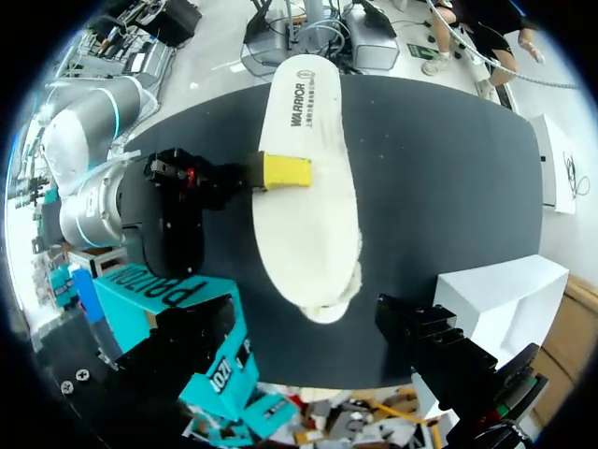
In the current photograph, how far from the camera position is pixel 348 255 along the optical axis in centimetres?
15.4

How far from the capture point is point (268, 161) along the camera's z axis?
0.13 meters

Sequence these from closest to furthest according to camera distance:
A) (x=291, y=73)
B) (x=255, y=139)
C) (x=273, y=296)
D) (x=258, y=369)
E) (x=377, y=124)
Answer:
(x=291, y=73), (x=377, y=124), (x=255, y=139), (x=273, y=296), (x=258, y=369)

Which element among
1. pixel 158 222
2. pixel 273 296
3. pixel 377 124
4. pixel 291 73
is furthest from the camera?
pixel 273 296

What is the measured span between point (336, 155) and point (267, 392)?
169.6 cm

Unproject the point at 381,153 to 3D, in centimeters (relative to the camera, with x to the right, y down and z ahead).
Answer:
(11.8, -12.4, 28.2)

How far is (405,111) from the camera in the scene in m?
0.26

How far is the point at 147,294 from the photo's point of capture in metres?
0.26

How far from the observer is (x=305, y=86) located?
150 mm

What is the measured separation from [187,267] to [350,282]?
15.7 cm

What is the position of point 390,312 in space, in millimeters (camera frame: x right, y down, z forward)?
(42, 42, 89)

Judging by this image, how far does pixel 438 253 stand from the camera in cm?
29.5

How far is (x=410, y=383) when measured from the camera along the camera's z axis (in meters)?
0.35

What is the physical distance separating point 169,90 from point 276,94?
1.77 metres

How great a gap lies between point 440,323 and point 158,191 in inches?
6.85

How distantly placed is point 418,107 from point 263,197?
315 millimetres

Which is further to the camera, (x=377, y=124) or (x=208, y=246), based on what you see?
(x=208, y=246)

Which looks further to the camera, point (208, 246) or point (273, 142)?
point (208, 246)

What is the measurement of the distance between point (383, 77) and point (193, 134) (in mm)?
381

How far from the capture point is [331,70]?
0.482ft

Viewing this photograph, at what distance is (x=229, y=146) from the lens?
0.31 m

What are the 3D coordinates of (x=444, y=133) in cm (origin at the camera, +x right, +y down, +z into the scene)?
(24.2, -17.5, 25.6)

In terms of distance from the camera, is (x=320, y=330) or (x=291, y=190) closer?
(x=291, y=190)
